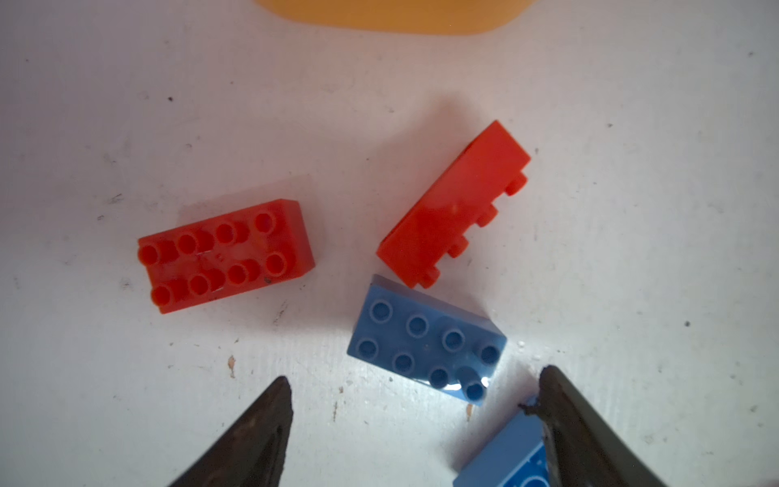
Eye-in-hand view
How far laterally do the gripper fingers have to travel to be aligned with the red lego at column 483, row 175 in centimetres? Digits only. Positive means left. -> -3.5
Does the extended centerline of the gripper come within 2.6 centimeters of the blue studded plastic brick at column 423, row 339? True or false? -> true
What's the forward offset of the blue studded plastic brick at column 423, row 339 from the fingertips along the tool axis in centimetres? Digits only. -> 2.6
I need the approach-axis distance from the fingertips to the red lego at column 483, row 175. Measure in centimetres. Digits only. -> 3.8
From what the wrist cam shows, up or down to be dead-on the red lego at column 483, row 175? -> up
